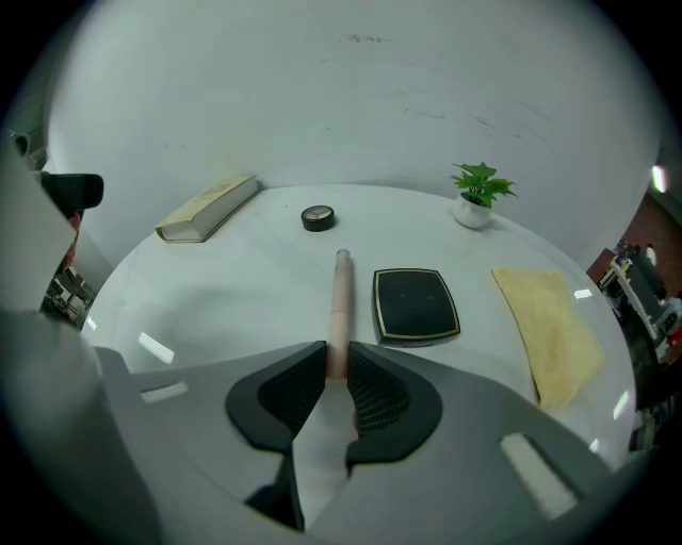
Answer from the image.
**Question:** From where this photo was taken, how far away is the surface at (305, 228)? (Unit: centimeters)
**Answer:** That's 23.0 centimeters.

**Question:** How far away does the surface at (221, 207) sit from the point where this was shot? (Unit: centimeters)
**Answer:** Roughly 26.1 centimeters from the viewpoint.

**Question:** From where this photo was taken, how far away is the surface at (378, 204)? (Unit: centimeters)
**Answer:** Estimated at 27.7 centimeters.

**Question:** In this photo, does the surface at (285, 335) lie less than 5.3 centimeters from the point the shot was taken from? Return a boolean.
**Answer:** false

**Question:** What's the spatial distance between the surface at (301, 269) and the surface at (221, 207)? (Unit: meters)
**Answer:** Around 0.241 meters.

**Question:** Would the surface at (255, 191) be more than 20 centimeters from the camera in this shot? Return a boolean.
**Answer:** true

